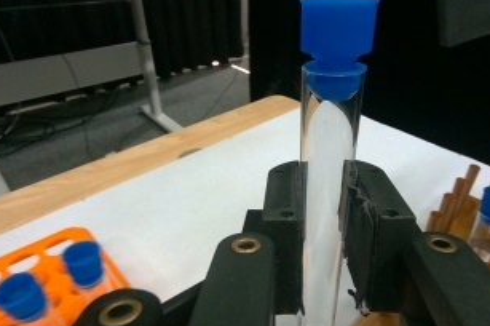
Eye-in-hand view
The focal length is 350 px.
### From the camera, how far is the blue-capped test tube at (x=339, y=15)?
a. 7.1in
b. 1.4in
c. 2.4in
d. 4.1in
c. 2.4in

### Please, the length of the blue cap at (x=18, y=296)?
0.9in

### I want to know how far the blue-capped test tube at (x=339, y=15) is from the blue cap at (x=18, y=296).
a. 6.6in
b. 14.1in
a. 6.6in

### Need depth of the blue cap at (x=18, y=296) from the camera.
a. 3.2in
b. 5.7in
b. 5.7in

